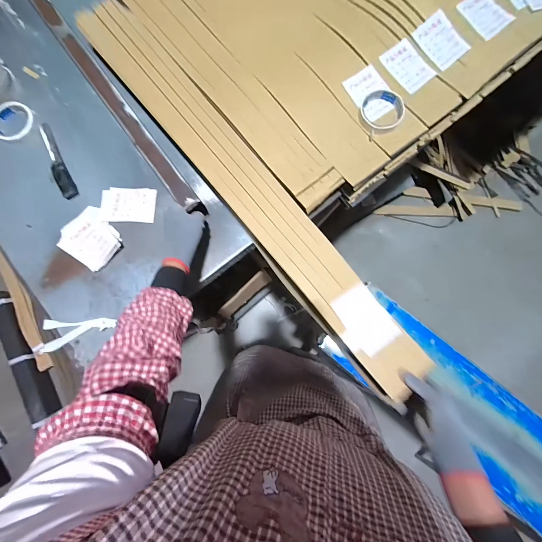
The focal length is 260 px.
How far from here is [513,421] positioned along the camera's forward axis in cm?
51.2

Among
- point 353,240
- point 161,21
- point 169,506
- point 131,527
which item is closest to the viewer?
point 131,527

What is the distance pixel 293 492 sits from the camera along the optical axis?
200mm

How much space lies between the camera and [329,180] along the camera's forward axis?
0.52 m

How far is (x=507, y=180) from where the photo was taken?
4.367 ft

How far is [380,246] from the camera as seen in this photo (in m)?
1.39

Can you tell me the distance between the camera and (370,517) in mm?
205

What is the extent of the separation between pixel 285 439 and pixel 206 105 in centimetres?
60.4

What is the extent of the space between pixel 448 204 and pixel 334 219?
0.60 metres

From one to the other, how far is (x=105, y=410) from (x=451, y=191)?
62.82 inches

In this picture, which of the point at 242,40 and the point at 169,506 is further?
the point at 242,40

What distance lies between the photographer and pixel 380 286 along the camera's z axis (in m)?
1.43

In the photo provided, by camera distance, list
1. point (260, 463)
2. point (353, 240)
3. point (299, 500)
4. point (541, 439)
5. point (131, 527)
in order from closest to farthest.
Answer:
point (131, 527) → point (299, 500) → point (260, 463) → point (541, 439) → point (353, 240)

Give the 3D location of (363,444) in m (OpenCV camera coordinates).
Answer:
(0.114, 0.216, 0.328)

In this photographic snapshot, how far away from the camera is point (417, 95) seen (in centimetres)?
53.7

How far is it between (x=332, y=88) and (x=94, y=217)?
22.56 inches

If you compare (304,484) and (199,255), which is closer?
(304,484)

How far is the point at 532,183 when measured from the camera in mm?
1299

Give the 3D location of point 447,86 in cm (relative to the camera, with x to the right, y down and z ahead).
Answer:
(35.8, -37.4, 53.7)

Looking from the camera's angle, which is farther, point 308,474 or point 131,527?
point 308,474

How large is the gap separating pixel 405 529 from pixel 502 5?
3.035ft

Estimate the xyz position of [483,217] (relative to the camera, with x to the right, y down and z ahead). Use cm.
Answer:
(109.9, -27.7, 136.8)

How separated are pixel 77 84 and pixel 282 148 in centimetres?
53.5
